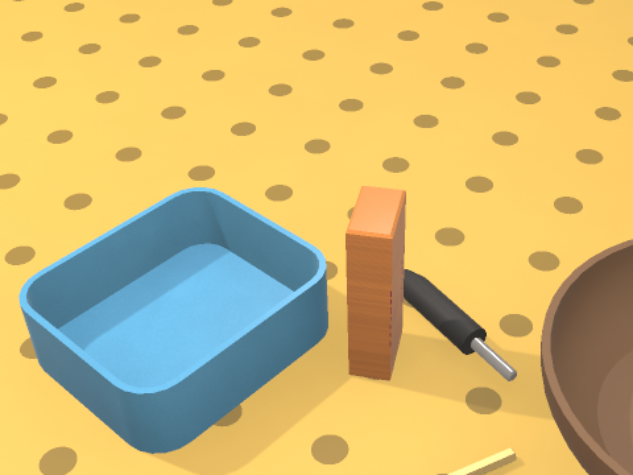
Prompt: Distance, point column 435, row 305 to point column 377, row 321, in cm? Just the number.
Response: 3.4

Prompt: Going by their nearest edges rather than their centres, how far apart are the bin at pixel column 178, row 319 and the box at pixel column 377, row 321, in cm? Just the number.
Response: 1.1

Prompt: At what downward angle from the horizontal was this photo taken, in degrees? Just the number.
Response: 39

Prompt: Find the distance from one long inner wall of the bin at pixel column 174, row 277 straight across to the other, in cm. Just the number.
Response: 6.4

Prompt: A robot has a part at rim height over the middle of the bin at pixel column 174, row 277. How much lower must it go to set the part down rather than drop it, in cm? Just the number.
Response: 2.3

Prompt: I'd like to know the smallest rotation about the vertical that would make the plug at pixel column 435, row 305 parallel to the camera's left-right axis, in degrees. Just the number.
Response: 57

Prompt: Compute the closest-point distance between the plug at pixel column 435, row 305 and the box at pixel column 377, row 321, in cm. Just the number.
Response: 0.8

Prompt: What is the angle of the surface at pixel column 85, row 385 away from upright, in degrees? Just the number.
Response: 0

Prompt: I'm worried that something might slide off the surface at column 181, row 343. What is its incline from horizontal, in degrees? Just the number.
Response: 0

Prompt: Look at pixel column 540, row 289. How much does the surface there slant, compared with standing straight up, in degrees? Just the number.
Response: 90

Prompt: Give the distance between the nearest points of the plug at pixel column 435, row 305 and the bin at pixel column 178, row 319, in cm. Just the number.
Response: 2.5

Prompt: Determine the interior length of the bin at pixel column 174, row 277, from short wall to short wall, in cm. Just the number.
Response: 7.4

